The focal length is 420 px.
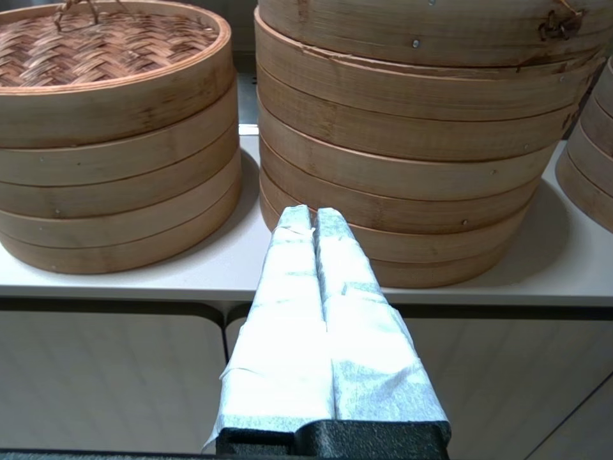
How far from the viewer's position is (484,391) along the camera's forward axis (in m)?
0.507

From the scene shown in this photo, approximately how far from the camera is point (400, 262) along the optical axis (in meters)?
0.372

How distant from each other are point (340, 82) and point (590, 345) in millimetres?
383

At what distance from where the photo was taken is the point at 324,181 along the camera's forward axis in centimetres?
34.7

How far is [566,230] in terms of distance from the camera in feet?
1.522

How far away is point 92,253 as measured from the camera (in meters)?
0.360

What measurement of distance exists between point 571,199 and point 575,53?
0.278 meters

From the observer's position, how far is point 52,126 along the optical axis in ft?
0.932

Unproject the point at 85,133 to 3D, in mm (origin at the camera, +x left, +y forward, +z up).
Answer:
(162, 292, 71)

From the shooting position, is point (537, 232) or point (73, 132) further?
point (537, 232)

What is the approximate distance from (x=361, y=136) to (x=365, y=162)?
21 mm

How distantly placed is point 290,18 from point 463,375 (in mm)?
412

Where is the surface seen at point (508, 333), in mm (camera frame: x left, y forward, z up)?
(-201, 427, -103)

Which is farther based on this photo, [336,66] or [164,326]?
[164,326]

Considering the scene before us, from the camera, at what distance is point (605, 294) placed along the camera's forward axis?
40.0cm

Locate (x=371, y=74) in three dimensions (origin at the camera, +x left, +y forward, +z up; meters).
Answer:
(-0.042, 0.275, 0.101)

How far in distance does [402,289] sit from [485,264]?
0.270 feet

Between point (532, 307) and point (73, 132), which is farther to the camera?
point (532, 307)

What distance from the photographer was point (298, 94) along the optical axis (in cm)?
31.4

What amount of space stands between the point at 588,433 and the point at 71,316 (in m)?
0.679

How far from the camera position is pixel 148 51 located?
1.105ft
